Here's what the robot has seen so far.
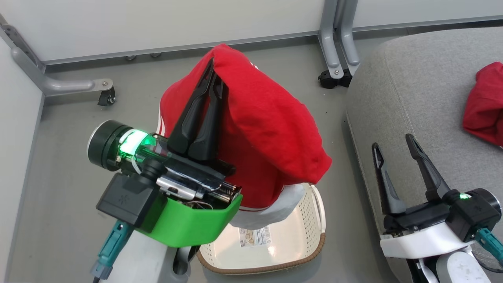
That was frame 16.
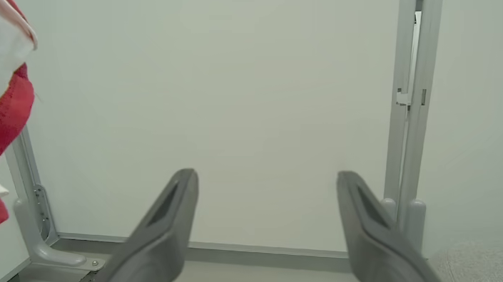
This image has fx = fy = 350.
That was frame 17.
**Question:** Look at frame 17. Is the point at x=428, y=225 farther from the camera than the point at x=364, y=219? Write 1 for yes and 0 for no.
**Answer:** 1

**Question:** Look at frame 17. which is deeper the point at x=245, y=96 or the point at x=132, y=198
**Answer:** It would be the point at x=132, y=198.

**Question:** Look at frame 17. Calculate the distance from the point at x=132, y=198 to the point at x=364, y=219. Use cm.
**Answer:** approx 96.4 centimetres

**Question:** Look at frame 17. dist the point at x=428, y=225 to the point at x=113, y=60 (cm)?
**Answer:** About 86.0 centimetres, straight-line.

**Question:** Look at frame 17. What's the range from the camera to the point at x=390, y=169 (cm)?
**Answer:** Estimated at 81.3 centimetres.

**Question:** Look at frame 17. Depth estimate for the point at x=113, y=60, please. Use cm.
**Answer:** Estimated at 86.0 centimetres.

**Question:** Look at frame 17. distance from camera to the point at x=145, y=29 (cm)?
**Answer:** I'd estimate 82.4 centimetres.

